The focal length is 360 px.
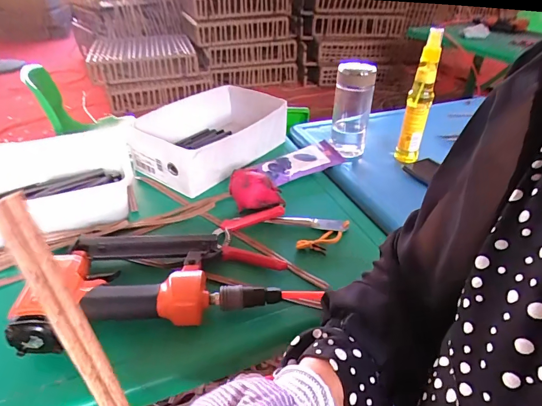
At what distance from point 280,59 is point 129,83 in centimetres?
85.7

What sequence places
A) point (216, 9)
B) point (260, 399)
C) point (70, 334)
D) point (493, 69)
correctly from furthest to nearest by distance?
point (493, 69)
point (216, 9)
point (260, 399)
point (70, 334)

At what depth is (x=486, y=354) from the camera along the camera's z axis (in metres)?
0.20

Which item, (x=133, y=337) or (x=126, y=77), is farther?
(x=126, y=77)

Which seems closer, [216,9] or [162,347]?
[162,347]

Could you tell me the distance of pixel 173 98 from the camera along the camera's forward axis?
80.51 inches

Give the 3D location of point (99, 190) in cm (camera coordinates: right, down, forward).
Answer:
(-24.6, -1.7, 51.5)

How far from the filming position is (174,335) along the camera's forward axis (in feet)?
1.32

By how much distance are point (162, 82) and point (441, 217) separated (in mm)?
1954

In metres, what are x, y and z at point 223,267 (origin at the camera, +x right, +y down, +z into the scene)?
(-0.064, 0.087, 0.485)

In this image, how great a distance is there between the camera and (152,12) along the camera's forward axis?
2.52 metres

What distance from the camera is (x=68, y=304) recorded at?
0.410 ft

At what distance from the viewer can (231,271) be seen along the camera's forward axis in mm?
487

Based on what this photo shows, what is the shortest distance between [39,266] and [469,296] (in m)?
0.22

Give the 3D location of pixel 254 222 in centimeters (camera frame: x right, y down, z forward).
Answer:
(-2.5, 2.9, 55.4)

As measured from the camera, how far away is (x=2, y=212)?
10.9cm

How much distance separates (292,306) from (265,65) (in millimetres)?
1564

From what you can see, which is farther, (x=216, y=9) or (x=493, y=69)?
(x=493, y=69)

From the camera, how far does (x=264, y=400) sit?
193 millimetres

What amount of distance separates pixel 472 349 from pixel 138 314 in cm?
32.6

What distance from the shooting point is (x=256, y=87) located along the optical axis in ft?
6.76

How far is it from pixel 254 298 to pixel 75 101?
2.26 metres

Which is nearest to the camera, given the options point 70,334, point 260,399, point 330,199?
point 70,334
